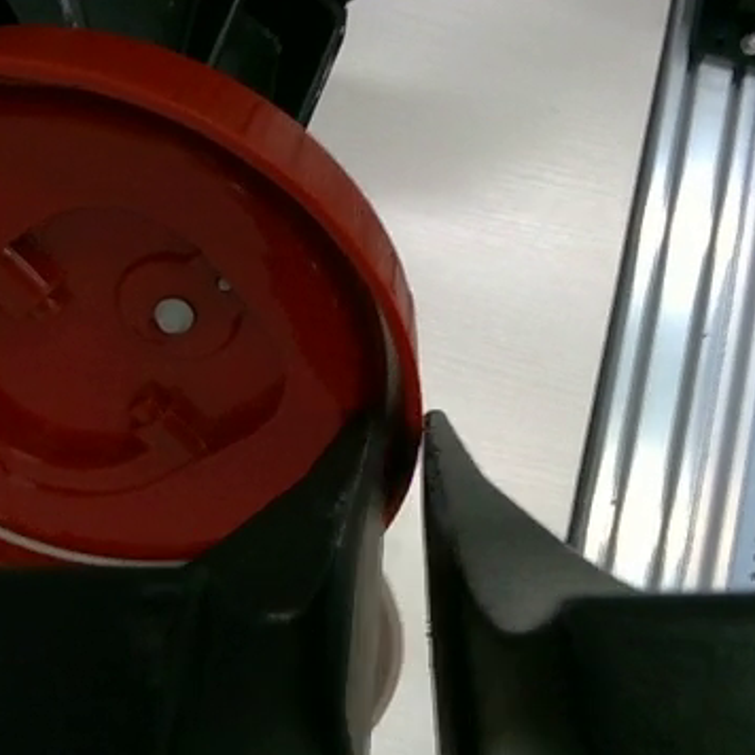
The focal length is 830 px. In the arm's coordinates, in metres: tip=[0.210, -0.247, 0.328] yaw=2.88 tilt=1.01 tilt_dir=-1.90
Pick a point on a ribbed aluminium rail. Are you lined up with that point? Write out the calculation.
Ribbed aluminium rail: pixel (698, 346)
Spot straight below the gripper: (395, 432)
Gap right in the picture: about 0.212 m
Gap up in the picture: about 0.055 m
Picture right, in the arm's axes = (cos(yaw), sin(yaw)) = (cos(2.88), sin(2.88)) = (-0.966, 0.259)
Picture up, in the arm's axes = (-sin(yaw), cos(yaw)) = (-0.259, -0.966)
Move = gap right * picture right + gap up * picture up = 0.212 * (-0.966, 0.259) + 0.055 * (-0.259, -0.966) = (-0.219, 0.002) m
New position = tip + move = (0.210, -0.247) + (-0.219, 0.002) = (-0.009, -0.245) m
Length of the move = sqrt((-0.219)^2 + 0.002^2) = 0.219 m
Lined up (within 0.02 m)? 0.219 >= 0.02, so no
